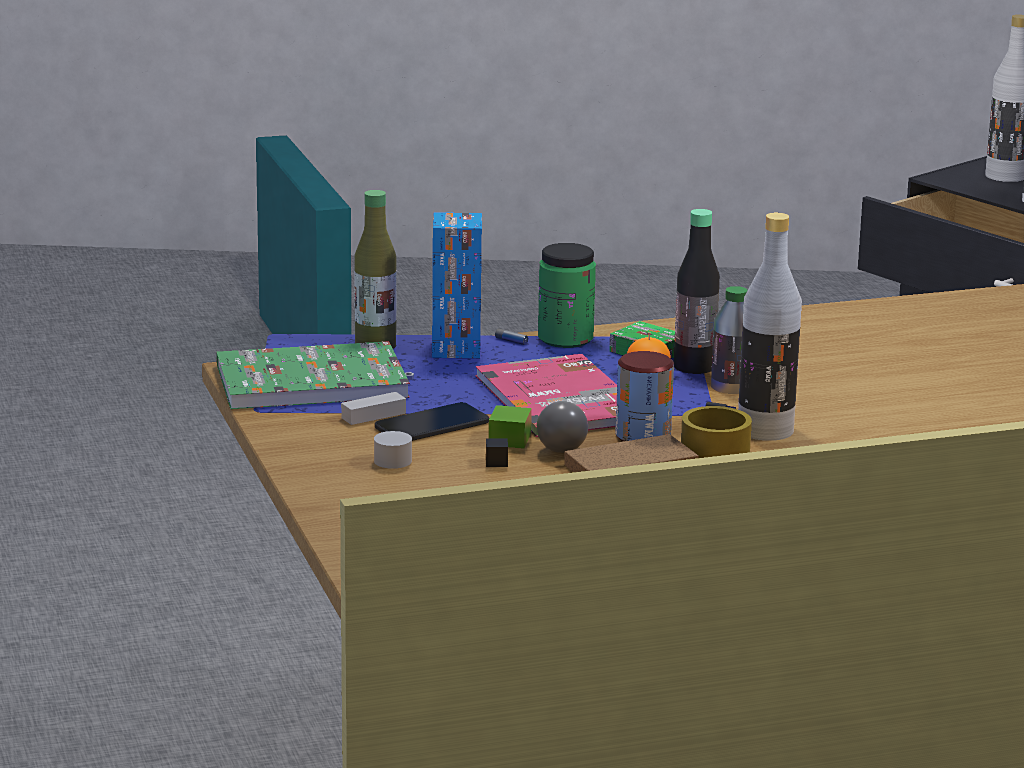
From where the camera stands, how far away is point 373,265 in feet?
11.901

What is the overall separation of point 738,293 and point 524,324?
261.7 cm

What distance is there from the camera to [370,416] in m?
3.428

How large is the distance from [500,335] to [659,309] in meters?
2.530

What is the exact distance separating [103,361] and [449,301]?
236.2 centimetres

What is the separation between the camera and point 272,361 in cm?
357.4

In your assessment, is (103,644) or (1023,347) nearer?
(1023,347)

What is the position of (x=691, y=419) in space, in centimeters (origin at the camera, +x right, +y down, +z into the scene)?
(23.7, 4.7, 335.5)

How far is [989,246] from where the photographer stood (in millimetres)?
4422

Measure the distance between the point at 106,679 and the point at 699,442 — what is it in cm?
151.0

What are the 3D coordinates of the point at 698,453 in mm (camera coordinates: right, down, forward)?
(242, 90, 3308)

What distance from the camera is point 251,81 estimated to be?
6.424m

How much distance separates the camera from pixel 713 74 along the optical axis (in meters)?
6.355

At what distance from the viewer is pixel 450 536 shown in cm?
287.3

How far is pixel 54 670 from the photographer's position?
4425 millimetres

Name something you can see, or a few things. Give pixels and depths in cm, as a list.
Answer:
- block [373,408]: 342.7 cm

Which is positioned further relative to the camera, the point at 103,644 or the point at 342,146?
the point at 342,146

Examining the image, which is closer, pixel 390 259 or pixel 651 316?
pixel 390 259
